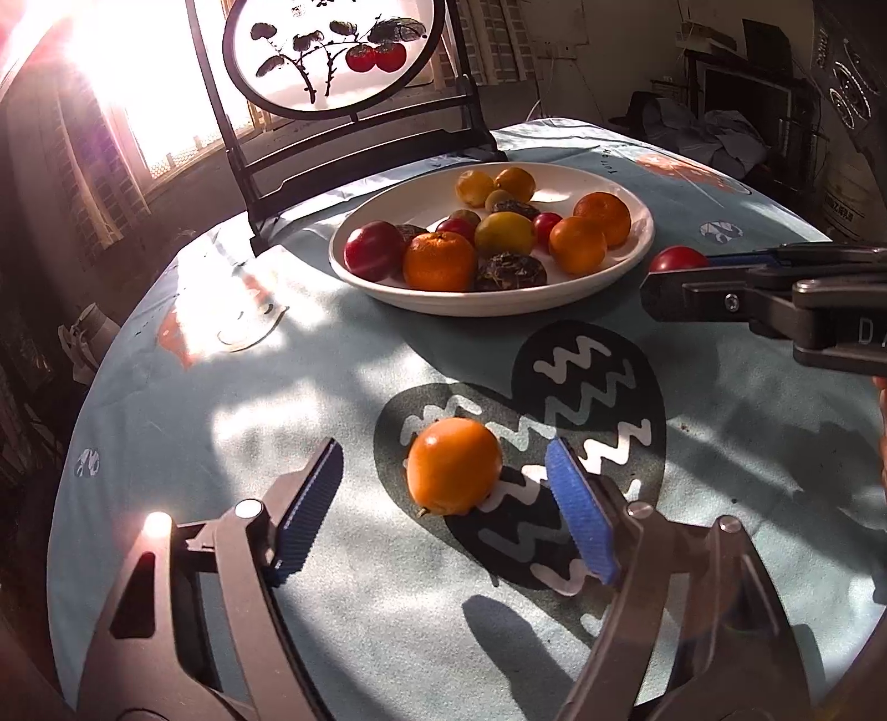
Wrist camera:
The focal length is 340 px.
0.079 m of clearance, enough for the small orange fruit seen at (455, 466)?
yes
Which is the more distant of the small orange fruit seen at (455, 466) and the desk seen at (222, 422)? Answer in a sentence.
The desk sits farther back.
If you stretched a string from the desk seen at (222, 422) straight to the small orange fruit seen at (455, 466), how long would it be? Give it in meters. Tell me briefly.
Straight line: 0.159 m.
